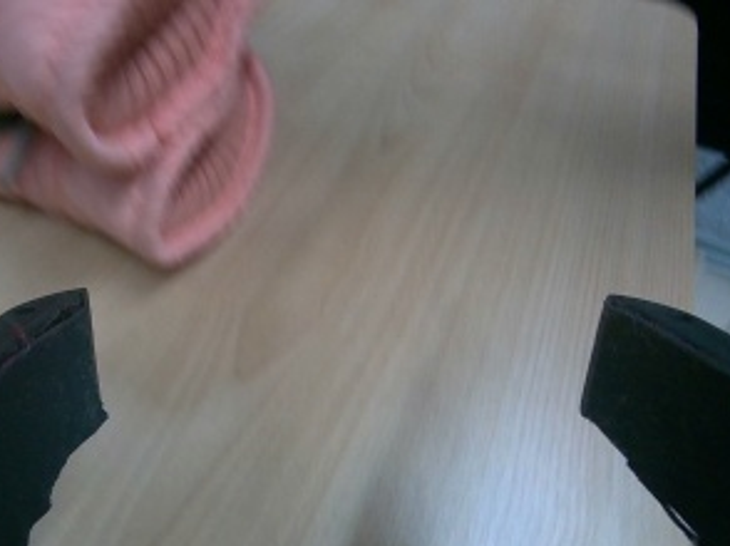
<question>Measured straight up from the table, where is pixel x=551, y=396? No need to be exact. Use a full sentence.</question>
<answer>Pixel x=551, y=396 is 0cm above the table.</answer>
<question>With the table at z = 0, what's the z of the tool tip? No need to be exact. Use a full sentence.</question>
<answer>To bring its tips level with the table, the hand must descend 5cm.</answer>
